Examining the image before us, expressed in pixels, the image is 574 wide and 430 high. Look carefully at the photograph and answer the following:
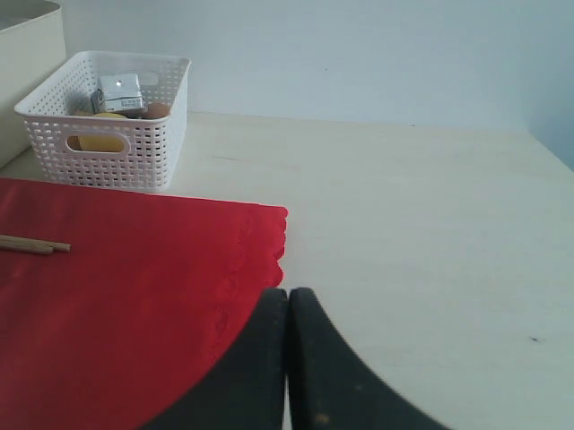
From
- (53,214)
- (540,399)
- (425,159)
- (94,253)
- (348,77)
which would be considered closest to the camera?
(540,399)

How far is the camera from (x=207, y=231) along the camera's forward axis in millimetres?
417

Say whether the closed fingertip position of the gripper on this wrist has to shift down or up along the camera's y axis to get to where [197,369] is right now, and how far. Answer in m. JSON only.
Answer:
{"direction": "down", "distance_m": 0.082}

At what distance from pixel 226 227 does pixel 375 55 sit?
0.362 m

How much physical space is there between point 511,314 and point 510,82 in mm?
413

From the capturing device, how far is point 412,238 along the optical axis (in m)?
0.452

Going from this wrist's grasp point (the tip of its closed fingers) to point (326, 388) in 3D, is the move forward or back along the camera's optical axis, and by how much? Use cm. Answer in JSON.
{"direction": "back", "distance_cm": 4.8}

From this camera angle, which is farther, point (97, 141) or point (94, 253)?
point (97, 141)

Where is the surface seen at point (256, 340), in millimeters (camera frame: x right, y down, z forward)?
(-6, 28, 88)

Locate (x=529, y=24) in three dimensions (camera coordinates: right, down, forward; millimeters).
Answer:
(334, -237, 609)

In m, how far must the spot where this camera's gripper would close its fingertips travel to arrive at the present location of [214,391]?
0.051

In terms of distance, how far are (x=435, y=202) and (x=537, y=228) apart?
108 mm

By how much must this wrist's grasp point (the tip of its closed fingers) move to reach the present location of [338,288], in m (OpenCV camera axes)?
(0.045, 0.045, 0.265)

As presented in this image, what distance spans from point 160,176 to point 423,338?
0.305 metres

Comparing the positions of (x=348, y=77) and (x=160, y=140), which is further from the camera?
(x=348, y=77)

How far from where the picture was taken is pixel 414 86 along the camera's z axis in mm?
658

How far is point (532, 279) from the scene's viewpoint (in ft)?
1.353

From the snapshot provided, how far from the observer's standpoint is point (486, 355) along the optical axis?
1.107 feet

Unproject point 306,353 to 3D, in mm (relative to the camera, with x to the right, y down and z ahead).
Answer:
(4, 29, 84)

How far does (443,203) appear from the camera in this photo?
0.513 metres

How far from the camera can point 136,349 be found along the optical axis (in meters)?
0.308

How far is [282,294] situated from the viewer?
0.365ft

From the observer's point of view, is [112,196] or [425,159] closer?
[112,196]

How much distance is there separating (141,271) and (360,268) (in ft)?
0.636

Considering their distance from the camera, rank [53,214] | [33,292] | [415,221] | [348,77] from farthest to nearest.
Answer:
[348,77]
[415,221]
[53,214]
[33,292]

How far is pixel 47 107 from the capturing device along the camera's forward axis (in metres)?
0.492

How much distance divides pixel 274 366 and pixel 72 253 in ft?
1.154
